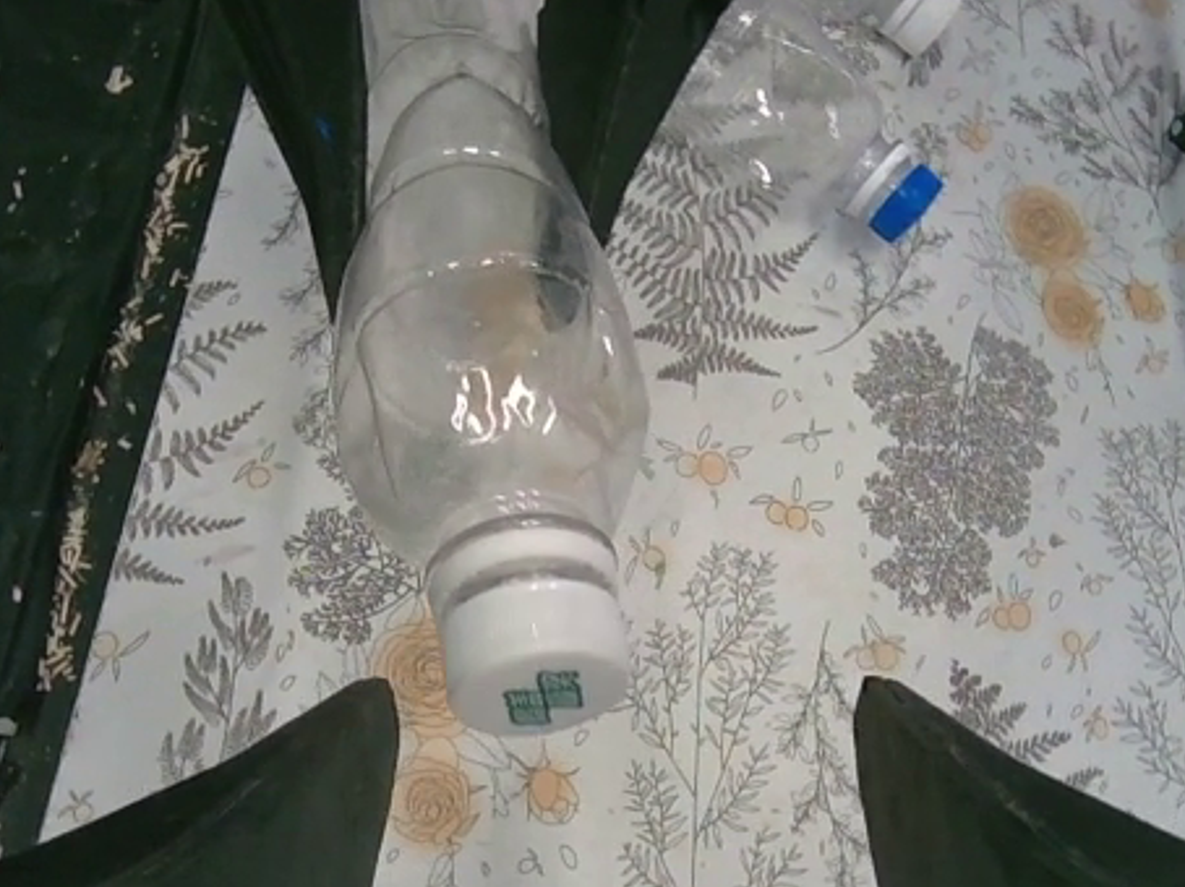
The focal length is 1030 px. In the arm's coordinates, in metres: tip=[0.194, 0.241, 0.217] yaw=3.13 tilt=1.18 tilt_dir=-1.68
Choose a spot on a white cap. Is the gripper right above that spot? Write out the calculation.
White cap: at (520, 593)
Spot straight below the gripper: (605, 719)
Error right in the image ≈ -0.016 m
Error up in the image ≈ 0.016 m
Image right, in the arm's axes = (cos(yaw), sin(yaw)) = (cos(3.13), sin(3.13)) = (-1.000, 0.012)
Image up, in the arm's axes = (-sin(yaw), cos(yaw)) = (-0.012, -1.000)
Move = error right × image right + error up × image up = -0.016 × (-1.000, 0.012) + 0.016 × (-0.012, -1.000) = (0.016, -0.016) m
Target = tip + move = (0.194, 0.241) + (0.016, -0.016) = (0.210, 0.225) m
Length of the move = √(0.016² + (-0.016)²) = 0.023 m
Lined up (within 0.02 m)? 0.023 ≥ 0.02, so no
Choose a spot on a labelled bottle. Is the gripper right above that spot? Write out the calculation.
Labelled bottle: at (776, 110)
Spot straight below the gripper: (605, 719)
Error right in the image ≈ 0.107 m
Error up in the image ≈ 0.287 m
Image right, in the arm's axes = (cos(yaw), sin(yaw)) = (cos(3.13), sin(3.13)) = (-1.000, 0.012)
Image up, in the arm's axes = (-sin(yaw), cos(yaw)) = (-0.012, -1.000)
Move = error right × image right + error up × image up = 0.107 × (-1.000, 0.012) + 0.287 × (-0.012, -1.000) = (-0.110, -0.286) m
Target = tip + move = (0.194, 0.241) + (-0.110, -0.286) = (0.084, -0.045) m
Length of the move = √((-0.110)² + (-0.286)²) = 0.306 m
Lined up (within 0.02 m)? 0.306 ≥ 0.02, so no
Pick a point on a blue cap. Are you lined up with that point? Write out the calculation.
Blue cap: at (914, 194)
Spot straight below the gripper: (605, 719)
Error right in the image ≈ 0.144 m
Error up in the image ≈ 0.224 m
Image right, in the arm's axes = (cos(yaw), sin(yaw)) = (cos(3.13), sin(3.13)) = (-1.000, 0.012)
Image up, in the arm's axes = (-sin(yaw), cos(yaw)) = (-0.012, -1.000)
Move = error right × image right + error up × image up = 0.144 × (-1.000, 0.012) + 0.224 × (-0.012, -1.000) = (-0.147, -0.222) m
Target = tip + move = (0.194, 0.241) + (-0.147, -0.222) = (0.047, 0.019) m
Length of the move = √((-0.147)² + (-0.222)²) = 0.266 m
Lined up (within 0.02 m)? 0.266 ≥ 0.02, so no
